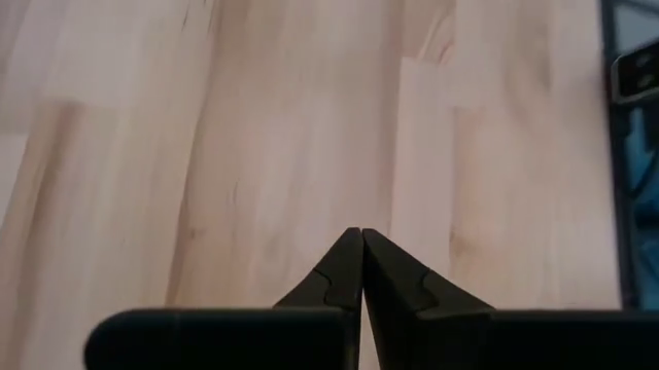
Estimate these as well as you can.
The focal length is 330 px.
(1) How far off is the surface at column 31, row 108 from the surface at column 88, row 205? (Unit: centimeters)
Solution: About 6.9 cm.
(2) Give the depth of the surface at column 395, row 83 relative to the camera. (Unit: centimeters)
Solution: 25.4 cm or so.
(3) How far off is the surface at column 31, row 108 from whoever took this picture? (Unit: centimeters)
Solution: Approximately 20.1 cm.
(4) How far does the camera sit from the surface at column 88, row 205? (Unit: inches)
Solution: 7.8 in from the camera.
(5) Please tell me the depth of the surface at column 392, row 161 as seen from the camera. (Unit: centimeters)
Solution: 24.3 cm.
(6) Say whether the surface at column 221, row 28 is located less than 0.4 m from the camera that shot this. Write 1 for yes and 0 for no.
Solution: 1
